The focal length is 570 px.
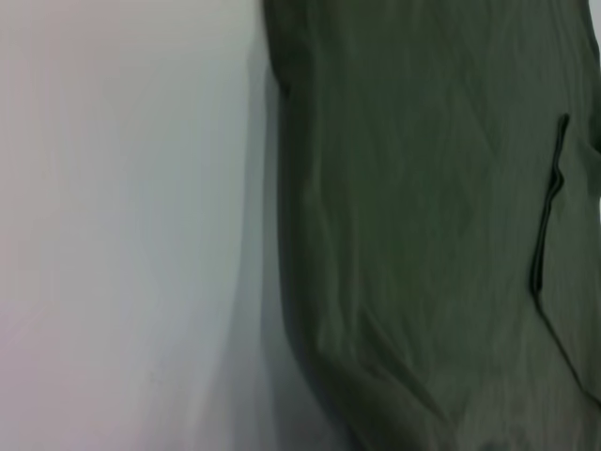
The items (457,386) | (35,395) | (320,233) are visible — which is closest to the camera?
(35,395)

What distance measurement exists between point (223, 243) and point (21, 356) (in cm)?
6.4

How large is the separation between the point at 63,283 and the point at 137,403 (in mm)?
36

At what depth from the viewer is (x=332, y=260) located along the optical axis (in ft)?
0.660

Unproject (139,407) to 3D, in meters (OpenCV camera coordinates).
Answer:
(-0.038, 0.044, 0.142)

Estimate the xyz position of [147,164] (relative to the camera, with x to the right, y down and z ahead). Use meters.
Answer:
(-0.038, -0.017, 0.150)

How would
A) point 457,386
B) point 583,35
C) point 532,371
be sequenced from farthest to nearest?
point 583,35 > point 532,371 > point 457,386

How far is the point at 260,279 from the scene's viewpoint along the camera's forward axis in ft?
0.588

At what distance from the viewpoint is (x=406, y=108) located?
0.847 ft

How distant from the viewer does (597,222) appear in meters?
0.498

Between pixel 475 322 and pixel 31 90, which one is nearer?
pixel 31 90

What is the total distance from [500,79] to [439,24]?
0.086 m

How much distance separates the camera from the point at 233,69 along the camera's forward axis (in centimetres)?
17.8

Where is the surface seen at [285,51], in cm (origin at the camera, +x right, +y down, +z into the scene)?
(-0.3, -6.0, 19.5)

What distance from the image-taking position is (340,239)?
0.206 m

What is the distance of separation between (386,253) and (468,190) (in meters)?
0.096

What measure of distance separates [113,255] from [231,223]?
0.042 metres

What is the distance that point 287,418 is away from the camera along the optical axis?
0.184 metres

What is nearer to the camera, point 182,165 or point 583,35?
point 182,165

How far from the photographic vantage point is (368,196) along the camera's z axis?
22.6cm

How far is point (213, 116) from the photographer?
6.68 inches

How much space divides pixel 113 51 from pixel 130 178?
32 millimetres

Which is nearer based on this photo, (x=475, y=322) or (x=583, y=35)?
(x=475, y=322)
